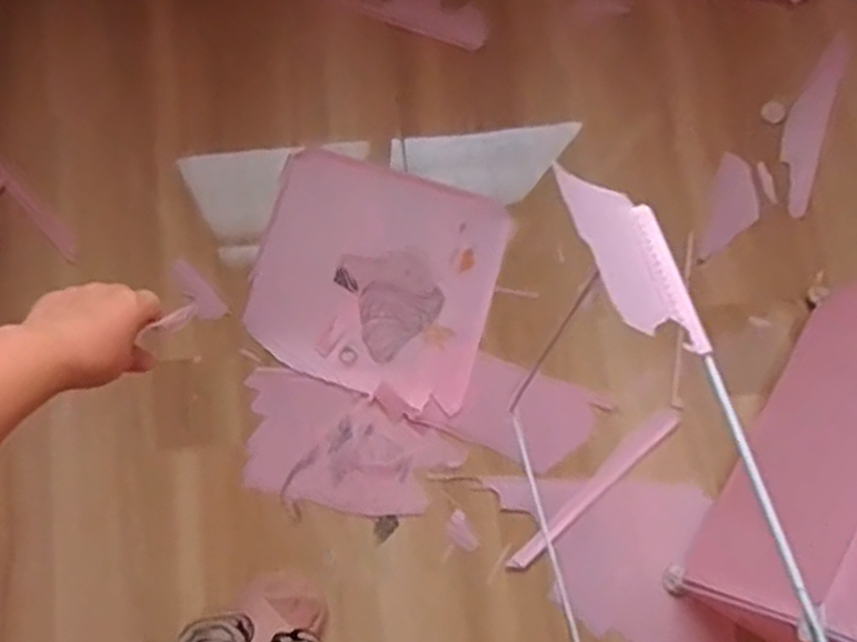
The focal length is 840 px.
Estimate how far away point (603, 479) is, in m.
1.158
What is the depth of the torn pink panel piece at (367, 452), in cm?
118.0
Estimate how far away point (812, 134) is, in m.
1.303
